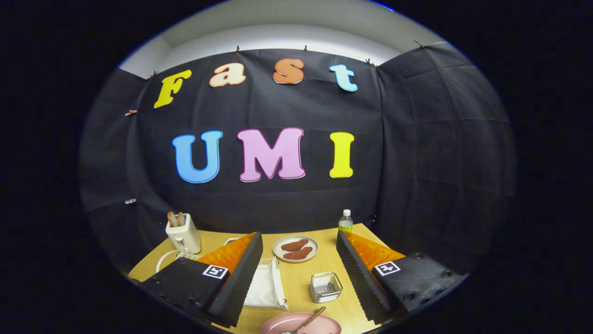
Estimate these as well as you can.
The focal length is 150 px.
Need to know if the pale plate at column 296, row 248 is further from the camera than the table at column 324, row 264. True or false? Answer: true
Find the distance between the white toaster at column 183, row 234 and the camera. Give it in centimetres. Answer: I'd estimate 42.4 centimetres.
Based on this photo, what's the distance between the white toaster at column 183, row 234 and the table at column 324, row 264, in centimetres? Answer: Just about 57.5 centimetres.
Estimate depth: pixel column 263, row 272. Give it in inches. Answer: Pixel column 263, row 272 sits about 16.2 inches away.
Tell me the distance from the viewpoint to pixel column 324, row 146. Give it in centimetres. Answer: I'd say 83.5 centimetres.
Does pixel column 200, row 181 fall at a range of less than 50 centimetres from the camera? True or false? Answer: false
